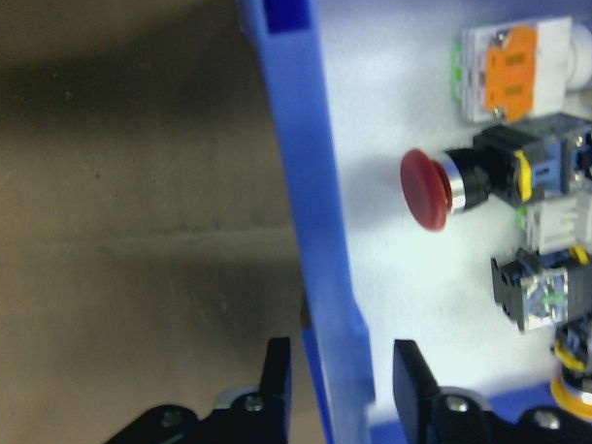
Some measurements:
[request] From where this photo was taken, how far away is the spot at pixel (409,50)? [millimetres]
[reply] 208
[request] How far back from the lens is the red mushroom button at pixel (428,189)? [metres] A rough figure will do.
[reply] 0.20
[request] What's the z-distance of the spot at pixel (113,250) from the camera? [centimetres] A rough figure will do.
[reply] 24
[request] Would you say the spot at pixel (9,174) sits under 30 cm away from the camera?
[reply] yes
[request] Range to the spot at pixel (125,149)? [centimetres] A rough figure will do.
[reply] 22
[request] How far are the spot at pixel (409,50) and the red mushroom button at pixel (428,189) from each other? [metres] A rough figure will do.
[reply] 0.07
